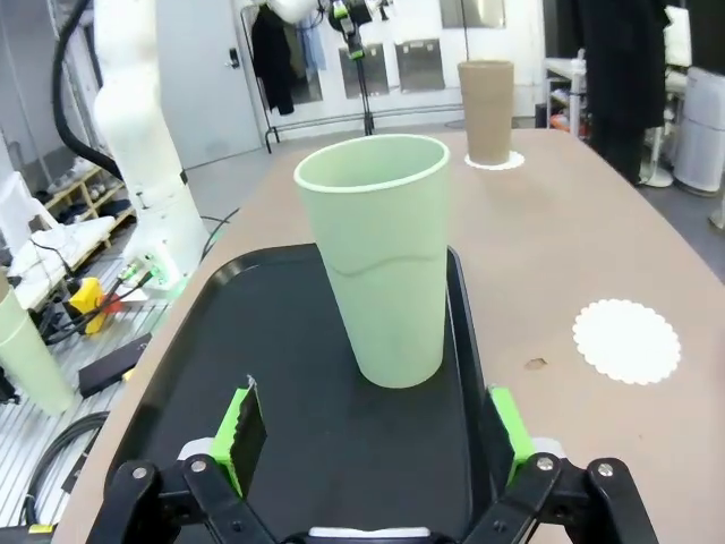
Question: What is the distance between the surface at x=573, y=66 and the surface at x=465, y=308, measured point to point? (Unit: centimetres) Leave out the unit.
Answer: 289.3

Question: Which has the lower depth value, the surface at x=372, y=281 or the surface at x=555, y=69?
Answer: surface at x=372, y=281

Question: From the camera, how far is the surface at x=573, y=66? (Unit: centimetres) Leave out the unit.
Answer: 233.7

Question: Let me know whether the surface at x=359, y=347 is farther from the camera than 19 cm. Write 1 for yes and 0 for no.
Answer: 1

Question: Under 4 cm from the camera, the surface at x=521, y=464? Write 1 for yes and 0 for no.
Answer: 0

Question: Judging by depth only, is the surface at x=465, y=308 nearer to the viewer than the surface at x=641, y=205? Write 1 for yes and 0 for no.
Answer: 1

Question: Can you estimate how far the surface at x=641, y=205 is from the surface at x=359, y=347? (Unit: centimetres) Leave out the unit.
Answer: 43.1

